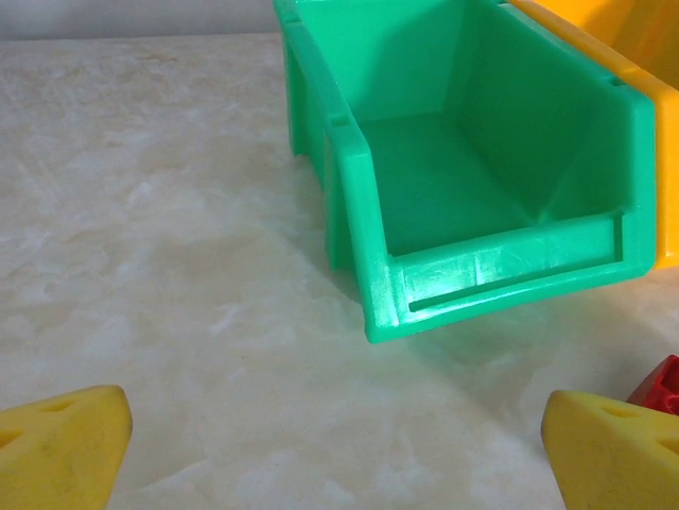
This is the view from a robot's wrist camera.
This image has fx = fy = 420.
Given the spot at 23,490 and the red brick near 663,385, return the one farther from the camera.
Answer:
the red brick near 663,385
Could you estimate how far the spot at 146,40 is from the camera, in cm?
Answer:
I'd estimate 36.9cm.
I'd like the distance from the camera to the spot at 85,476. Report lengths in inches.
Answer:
Maybe 3.1in.
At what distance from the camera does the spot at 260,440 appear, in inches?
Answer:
I'd estimate 5.9in.
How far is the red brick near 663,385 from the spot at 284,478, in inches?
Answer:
About 5.4in, straight-line.
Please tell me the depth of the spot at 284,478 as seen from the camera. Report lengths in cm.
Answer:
About 14.2cm.
